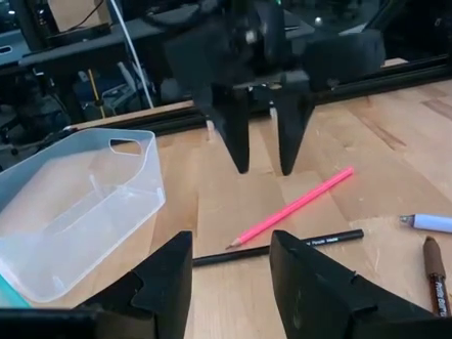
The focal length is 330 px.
Loading items starting from the right side of the image, is the pink pen seen at [249, 235] loaded before or after the grey-blue pen seen at [419, 220]? Return JSON. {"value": "after"}
If the photo is rotated 180 degrees, on which side of the grey-blue pen seen at [419, 220] does the pink pen seen at [249, 235] appear, right or left? Return JSON. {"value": "right"}
